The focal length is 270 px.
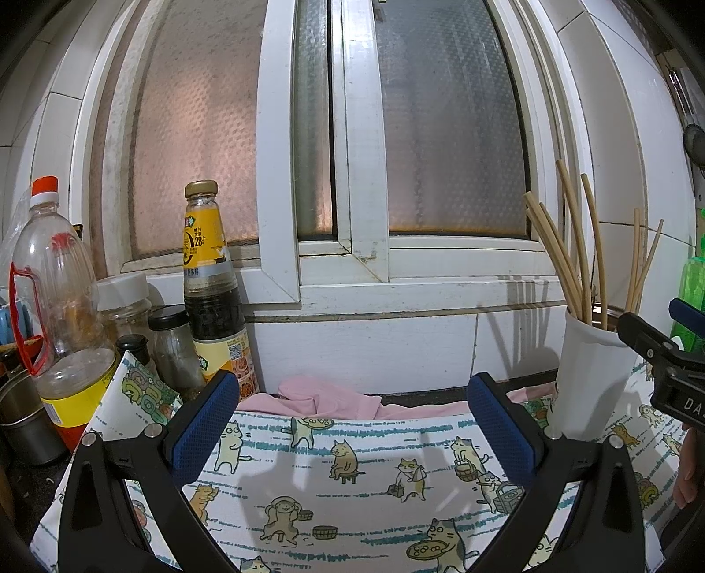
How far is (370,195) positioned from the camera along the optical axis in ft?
0.90

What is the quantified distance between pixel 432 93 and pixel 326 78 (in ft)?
0.51

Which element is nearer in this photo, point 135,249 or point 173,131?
point 173,131

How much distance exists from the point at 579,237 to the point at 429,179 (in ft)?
0.74

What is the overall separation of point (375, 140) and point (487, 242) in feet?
0.66

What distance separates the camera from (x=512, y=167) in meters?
0.32

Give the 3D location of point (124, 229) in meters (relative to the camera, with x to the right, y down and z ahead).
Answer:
(-0.349, -0.100, 0.298)

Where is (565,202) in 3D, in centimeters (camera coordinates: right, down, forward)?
(31.6, -13.5, 28.8)

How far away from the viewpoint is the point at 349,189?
27.4cm

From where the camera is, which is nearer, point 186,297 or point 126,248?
point 186,297

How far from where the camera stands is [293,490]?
16.6cm

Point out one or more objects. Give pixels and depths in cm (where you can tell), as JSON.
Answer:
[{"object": "clear oil bottle", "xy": [57, 309]}, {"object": "frosted window", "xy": [450, 132]}, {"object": "pink rag", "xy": [326, 399], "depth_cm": 25.1}, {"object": "cat-print cloth", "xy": [353, 476], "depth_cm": 18.2}, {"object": "soy sauce bottle", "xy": [212, 282], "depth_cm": 22.0}]

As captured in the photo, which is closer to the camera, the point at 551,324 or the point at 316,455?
the point at 316,455

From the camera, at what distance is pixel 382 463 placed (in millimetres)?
194

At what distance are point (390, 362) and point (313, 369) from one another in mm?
86

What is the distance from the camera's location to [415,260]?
0.34 meters

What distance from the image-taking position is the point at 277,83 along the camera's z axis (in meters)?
0.22

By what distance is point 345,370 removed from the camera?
0.959 ft
